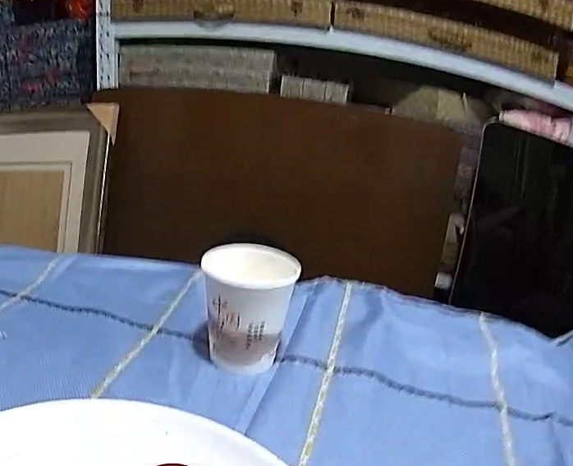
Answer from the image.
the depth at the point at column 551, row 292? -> 107.8 cm
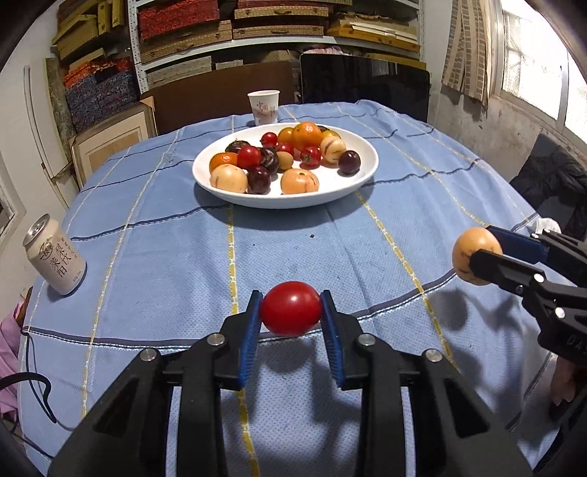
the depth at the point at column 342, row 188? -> 21.5 cm
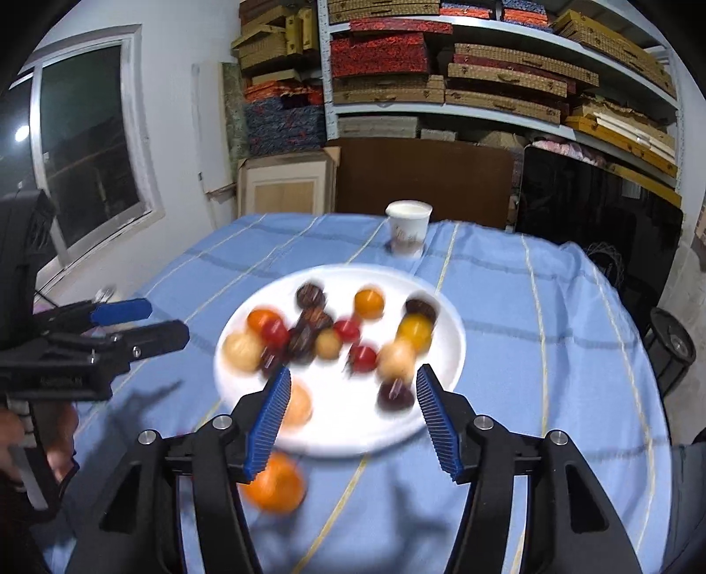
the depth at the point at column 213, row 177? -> 131.7 cm
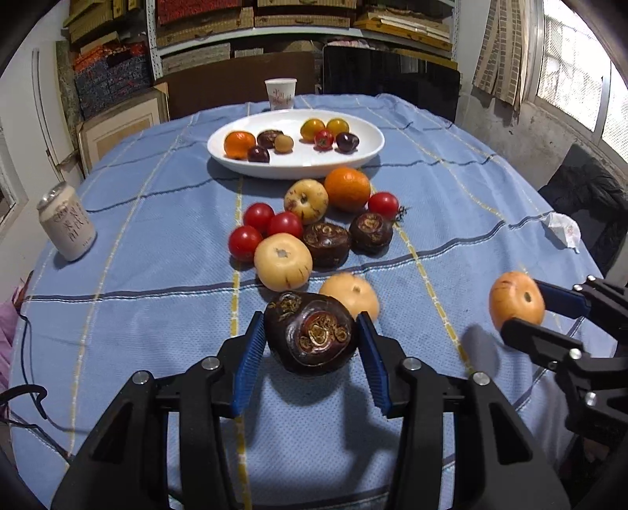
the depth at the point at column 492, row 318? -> 11.3 cm
